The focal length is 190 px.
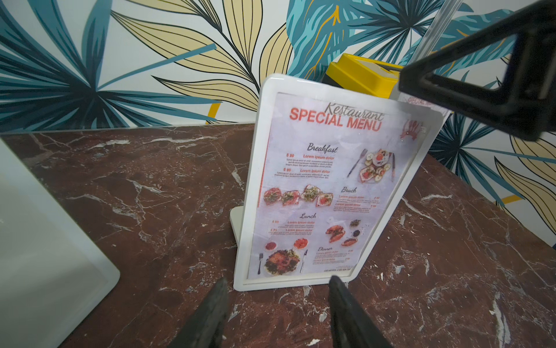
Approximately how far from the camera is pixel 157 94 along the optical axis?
15.29 inches

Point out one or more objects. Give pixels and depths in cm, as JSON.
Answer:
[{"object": "menu", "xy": [325, 187], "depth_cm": 18.3}]

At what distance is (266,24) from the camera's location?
40.4cm

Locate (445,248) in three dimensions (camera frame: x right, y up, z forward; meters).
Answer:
(0.318, -0.133, 0.368)

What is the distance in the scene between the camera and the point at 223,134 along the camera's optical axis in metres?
0.433

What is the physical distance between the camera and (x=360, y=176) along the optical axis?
18.5cm

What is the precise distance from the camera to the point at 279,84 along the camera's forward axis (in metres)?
0.132

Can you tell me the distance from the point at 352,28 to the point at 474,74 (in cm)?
40.1

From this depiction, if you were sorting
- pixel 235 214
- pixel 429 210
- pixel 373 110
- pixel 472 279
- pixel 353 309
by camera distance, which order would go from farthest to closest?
pixel 429 210 > pixel 472 279 > pixel 235 214 > pixel 373 110 > pixel 353 309

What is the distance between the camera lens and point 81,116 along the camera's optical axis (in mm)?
352

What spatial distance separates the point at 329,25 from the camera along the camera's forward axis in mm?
470

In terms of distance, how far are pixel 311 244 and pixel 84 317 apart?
0.229 m

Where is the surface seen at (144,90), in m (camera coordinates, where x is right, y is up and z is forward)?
(-0.255, 0.148, 0.373)

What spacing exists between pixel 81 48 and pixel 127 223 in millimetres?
269

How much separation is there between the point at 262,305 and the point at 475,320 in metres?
0.318

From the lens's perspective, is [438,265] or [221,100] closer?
[438,265]

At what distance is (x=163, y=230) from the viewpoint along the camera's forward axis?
25.7cm

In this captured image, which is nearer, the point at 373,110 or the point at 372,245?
the point at 373,110
